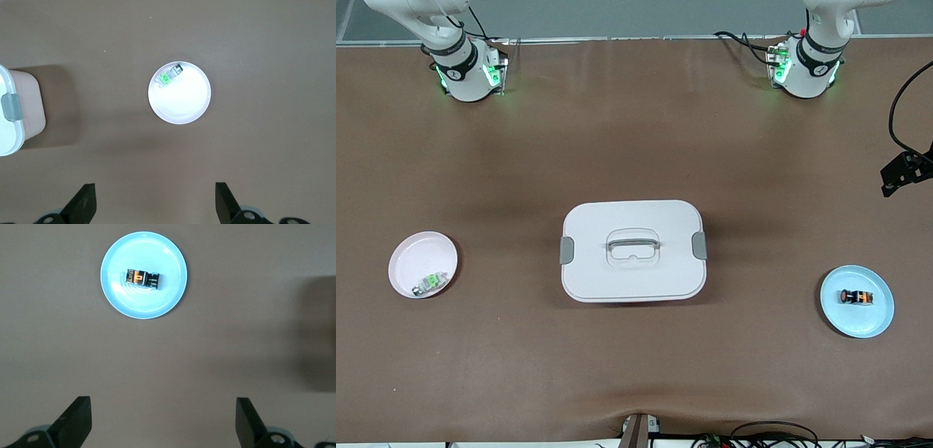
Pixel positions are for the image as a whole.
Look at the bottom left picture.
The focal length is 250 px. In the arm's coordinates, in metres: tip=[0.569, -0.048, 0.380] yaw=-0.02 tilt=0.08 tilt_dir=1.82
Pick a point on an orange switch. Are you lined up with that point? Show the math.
Orange switch: at (142, 278)
Going straight down, the gripper lands at: (178, 343)
Gap right in the image ≈ -0.069 m
Gap up in the image ≈ 0.140 m
Image right, in the arm's axes = (cos(yaw), sin(yaw)) = (cos(-0.02), sin(-0.02)) = (1.000, -0.020)
Image up, in the arm's axes = (-sin(yaw), cos(yaw)) = (0.020, 1.000)
Move = gap right · image right + gap up · image up = -0.069 · (1.000, -0.020) + 0.140 · (0.020, 1.000) = (-0.066, 0.141) m
New position = tip + move = (0.569, -0.048) + (-0.066, 0.141) = (0.503, 0.093) m
Length of the move = √((-0.066)² + 0.141²) = 0.156 m
Lined up (within 0.02 m)? 0.156 ≥ 0.02, so no
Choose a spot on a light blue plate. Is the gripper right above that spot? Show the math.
Light blue plate: at (164, 299)
Going straight down, the gripper lands at: (178, 343)
Gap right in the image ≈ -0.029 m
Gap up in the image ≈ 0.098 m
Image right, in the arm's axes = (cos(yaw), sin(yaw)) = (cos(-0.02), sin(-0.02)) = (1.000, -0.020)
Image up, in the arm's axes = (-sin(yaw), cos(yaw)) = (0.020, 1.000)
Move = gap right · image right + gap up · image up = -0.029 · (1.000, -0.020) + 0.098 · (0.020, 1.000) = (-0.027, 0.099) m
New position = tip + move = (0.569, -0.048) + (-0.027, 0.099) = (0.542, 0.051) m
Length of the move = √((-0.027)² + 0.099²) = 0.103 m
Lined up (within 0.02 m)? 0.103 ≥ 0.02, so no
